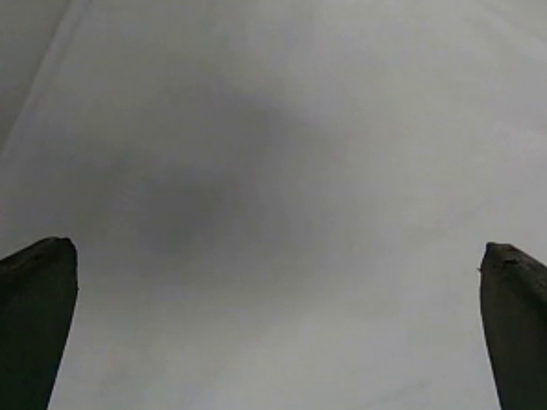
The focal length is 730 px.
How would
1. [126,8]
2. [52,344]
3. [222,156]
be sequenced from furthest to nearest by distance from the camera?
[222,156] → [126,8] → [52,344]

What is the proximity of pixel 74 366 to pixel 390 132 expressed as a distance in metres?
0.127

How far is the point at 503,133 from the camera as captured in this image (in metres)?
0.236

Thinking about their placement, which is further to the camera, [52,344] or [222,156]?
[222,156]

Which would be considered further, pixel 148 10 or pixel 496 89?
pixel 496 89

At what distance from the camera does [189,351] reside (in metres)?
0.247

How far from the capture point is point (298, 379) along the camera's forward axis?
0.263 meters

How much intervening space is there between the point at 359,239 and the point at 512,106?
6.6 cm

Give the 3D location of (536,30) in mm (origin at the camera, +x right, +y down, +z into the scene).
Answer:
(83, -55, 222)

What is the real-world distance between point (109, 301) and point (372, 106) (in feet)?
0.337

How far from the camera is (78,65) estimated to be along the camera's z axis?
19.7 centimetres

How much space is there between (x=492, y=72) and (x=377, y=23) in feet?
0.141

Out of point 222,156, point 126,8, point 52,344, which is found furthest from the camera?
point 222,156

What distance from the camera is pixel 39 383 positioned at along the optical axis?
135 millimetres

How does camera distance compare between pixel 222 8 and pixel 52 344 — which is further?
pixel 222 8

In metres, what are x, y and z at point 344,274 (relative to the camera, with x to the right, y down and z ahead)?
(0.024, 0.023, 0.247)

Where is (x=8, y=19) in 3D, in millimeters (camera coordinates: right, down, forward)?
(-69, -48, 188)

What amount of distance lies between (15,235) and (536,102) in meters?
0.168

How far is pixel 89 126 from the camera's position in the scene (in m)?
0.206

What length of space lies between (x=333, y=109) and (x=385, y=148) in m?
0.022

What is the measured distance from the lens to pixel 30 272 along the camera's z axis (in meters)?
0.129

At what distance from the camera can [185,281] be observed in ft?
0.770

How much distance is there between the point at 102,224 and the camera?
8.65 inches
